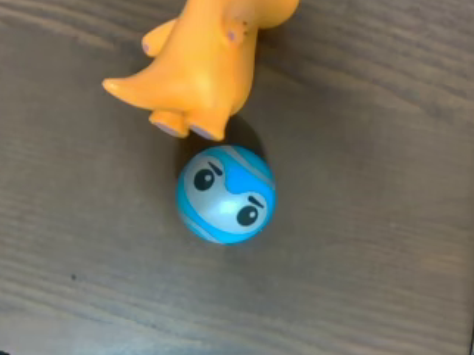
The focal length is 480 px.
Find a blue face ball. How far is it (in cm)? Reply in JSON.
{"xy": [225, 198], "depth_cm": 25.9}
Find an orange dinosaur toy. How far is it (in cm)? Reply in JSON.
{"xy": [190, 87], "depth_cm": 26.8}
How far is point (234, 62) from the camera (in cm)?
27.4
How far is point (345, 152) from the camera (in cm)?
33.1
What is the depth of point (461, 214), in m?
0.333
